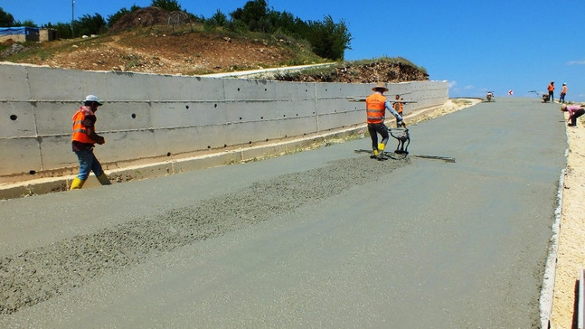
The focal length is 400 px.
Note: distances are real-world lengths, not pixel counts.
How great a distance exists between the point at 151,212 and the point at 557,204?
19.3ft

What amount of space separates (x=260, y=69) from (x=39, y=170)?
18.0m

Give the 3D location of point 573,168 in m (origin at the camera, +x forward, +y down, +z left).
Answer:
(9.62, 0.10, -6.78)

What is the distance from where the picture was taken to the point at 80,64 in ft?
70.3

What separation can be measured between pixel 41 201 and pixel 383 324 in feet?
16.6

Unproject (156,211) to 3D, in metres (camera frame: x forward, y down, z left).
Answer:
(5.21, 0.62, 1.77)

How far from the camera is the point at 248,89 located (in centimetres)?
1069

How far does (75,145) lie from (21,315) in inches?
147

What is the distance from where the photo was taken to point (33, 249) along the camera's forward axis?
12.9 ft

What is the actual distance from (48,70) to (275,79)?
36.3 ft

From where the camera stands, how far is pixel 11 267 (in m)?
3.55

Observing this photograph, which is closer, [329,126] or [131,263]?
[131,263]

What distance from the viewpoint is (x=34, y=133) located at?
628cm

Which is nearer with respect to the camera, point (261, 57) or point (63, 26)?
point (261, 57)

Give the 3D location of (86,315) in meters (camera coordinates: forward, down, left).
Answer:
(3.01, 1.14, 1.56)

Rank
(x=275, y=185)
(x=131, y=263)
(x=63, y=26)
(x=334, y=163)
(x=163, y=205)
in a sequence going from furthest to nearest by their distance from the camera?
(x=63, y=26) > (x=334, y=163) > (x=275, y=185) > (x=163, y=205) > (x=131, y=263)

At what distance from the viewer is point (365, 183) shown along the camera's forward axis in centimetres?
709

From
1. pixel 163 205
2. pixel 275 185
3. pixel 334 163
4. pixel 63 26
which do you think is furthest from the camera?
pixel 63 26

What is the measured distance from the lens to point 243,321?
9.80ft

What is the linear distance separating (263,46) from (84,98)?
25.8 meters

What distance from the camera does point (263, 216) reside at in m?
5.28

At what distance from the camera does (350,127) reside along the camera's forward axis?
1614 centimetres

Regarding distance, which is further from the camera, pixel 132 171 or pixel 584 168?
pixel 584 168
